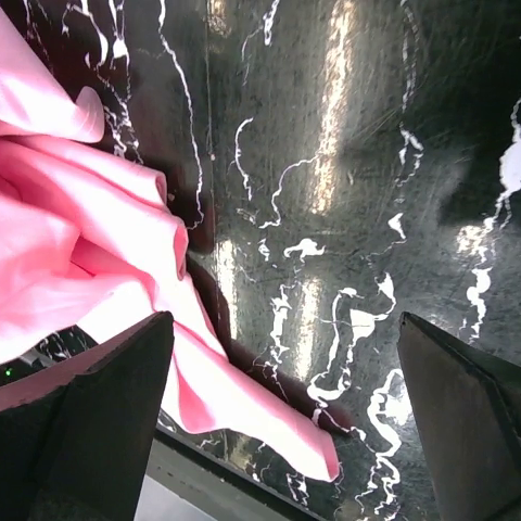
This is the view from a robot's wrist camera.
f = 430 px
(1) Give the distance from the end effector fingertips to the pink cloth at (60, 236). Measure in centimeters. Return JSON.
Solution: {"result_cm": 15.1}
